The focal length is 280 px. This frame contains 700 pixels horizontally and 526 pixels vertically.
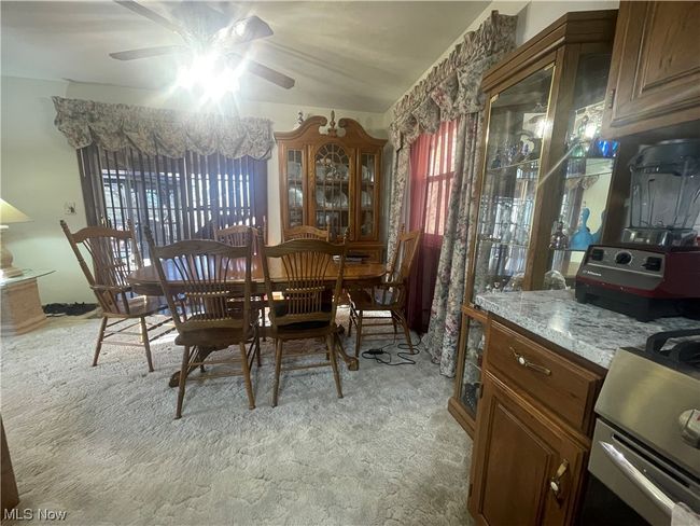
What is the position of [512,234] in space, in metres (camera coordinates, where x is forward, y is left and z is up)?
(1.57, -0.89, 0.16)

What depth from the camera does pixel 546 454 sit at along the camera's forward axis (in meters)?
0.71

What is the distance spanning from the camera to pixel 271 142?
11.3 feet

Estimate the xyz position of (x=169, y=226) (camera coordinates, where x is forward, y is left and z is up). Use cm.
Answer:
(338, 214, 43)

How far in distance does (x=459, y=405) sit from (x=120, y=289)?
239 centimetres

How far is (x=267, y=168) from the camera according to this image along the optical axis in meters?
3.52

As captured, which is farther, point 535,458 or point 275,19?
point 275,19

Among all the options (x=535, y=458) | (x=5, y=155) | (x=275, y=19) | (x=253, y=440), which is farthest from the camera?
(x=5, y=155)

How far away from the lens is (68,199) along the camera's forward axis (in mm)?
3127

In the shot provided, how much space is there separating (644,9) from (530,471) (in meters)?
1.37

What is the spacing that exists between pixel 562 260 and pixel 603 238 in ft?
0.71

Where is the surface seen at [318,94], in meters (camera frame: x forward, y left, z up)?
(3.09, 0.35, 1.83)

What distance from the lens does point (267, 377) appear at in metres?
2.04

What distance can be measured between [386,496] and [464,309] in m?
0.95

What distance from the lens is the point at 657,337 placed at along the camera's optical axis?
597 mm

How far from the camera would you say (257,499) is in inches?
47.0

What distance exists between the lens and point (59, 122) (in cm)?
287

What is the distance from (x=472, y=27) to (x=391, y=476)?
8.82ft

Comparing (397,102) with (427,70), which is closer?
(427,70)

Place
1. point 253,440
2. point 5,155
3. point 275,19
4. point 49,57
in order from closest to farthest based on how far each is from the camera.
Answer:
1. point 253,440
2. point 275,19
3. point 49,57
4. point 5,155

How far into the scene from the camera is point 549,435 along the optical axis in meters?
0.70

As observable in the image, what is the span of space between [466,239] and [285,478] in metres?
1.65

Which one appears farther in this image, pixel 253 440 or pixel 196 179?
pixel 196 179
